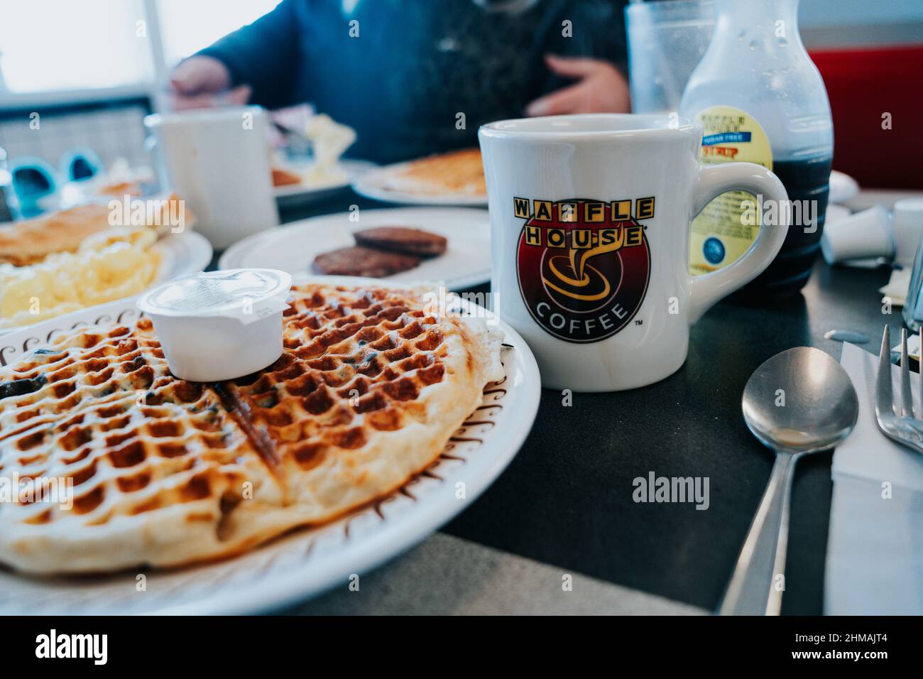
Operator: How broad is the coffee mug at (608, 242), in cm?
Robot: Best guess: 9.3 cm.
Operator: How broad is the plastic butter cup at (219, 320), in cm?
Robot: Best guess: 4.2 cm.
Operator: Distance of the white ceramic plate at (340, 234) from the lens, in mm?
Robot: Maybe 469 mm.
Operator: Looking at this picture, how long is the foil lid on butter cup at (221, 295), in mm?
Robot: Maybe 50 mm.
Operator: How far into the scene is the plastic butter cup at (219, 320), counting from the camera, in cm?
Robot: Estimated at 22.7 cm.
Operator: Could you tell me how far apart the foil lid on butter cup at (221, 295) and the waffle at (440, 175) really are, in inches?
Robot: Looks like 14.5 in.
